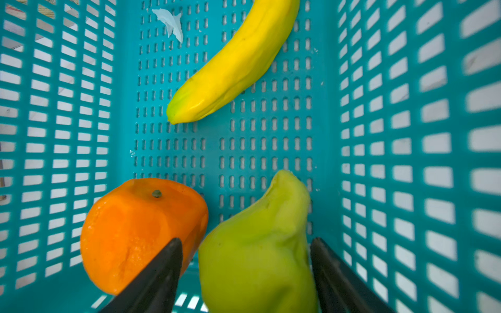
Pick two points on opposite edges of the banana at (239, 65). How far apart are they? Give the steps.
Real span ≈ 3.3 cm
Endpoints: (221, 49), (257, 80)
Apparent span = sqrt((257 - 221)^2 + (80 - 49)^2) = 48 px
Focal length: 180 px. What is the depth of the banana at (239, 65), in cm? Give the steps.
Depth = focal length * real span / apparent span = 180 * 3.3 / 48 = 12.4 cm
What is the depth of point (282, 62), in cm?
14.1
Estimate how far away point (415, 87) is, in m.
0.069
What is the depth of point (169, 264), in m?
0.080
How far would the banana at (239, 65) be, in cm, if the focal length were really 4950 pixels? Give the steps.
Depth = focal length * real span / apparent span = 4950 * 3.3 / 48 = 340.3 cm
